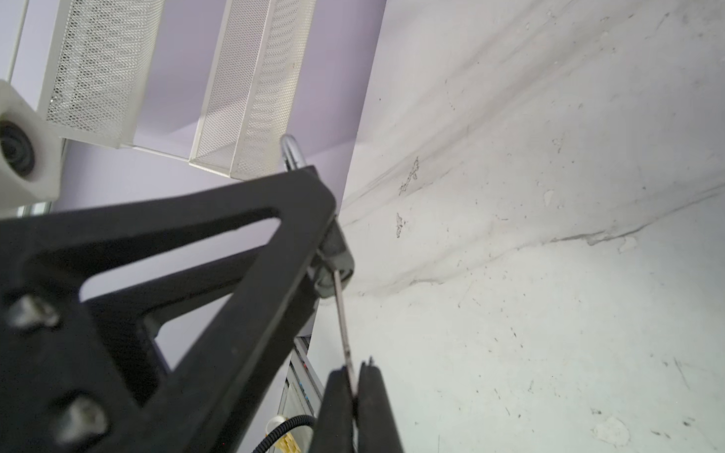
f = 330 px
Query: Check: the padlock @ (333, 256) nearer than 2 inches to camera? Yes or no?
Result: No.
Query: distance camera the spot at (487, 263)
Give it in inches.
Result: 11
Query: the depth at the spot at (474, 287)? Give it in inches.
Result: 11
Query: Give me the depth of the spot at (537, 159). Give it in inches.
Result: 10
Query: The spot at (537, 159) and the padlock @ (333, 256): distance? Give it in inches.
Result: 9
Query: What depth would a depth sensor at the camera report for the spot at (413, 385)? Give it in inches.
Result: 13
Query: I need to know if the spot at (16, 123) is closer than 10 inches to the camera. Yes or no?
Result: Yes.
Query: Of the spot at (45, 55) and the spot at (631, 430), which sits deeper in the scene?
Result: spot at (45, 55)
